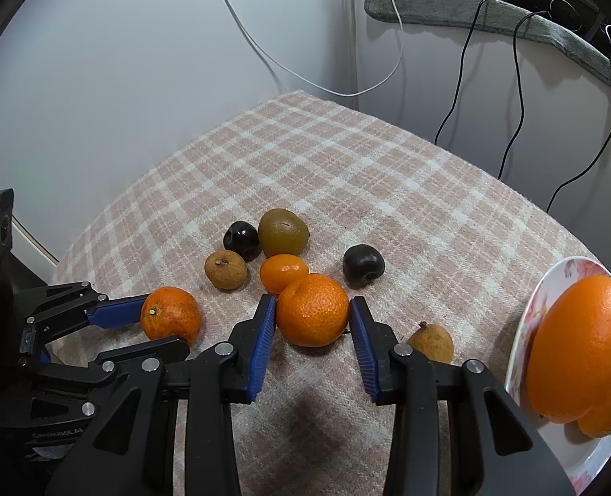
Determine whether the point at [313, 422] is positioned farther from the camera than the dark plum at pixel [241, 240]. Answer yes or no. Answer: no
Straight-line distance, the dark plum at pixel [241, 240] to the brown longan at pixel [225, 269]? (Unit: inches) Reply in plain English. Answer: A string stretched from the dark plum at pixel [241, 240] to the brown longan at pixel [225, 269] would measure 1.0 in.
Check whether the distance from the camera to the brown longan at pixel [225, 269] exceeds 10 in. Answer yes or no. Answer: no
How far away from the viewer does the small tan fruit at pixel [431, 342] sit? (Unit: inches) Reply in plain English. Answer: From the viewpoint of this photo, the small tan fruit at pixel [431, 342] is 3.9 in away.
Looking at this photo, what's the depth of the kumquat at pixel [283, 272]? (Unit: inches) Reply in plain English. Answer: The photo places the kumquat at pixel [283, 272] at a depth of 5.6 in.
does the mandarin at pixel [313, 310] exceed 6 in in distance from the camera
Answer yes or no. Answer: no
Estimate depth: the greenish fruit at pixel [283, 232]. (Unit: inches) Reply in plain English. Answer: The estimated depth of the greenish fruit at pixel [283, 232] from the camera is 6.0 in.
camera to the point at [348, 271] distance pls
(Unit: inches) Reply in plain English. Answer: The depth at the point at [348, 271] is 5.6 in.
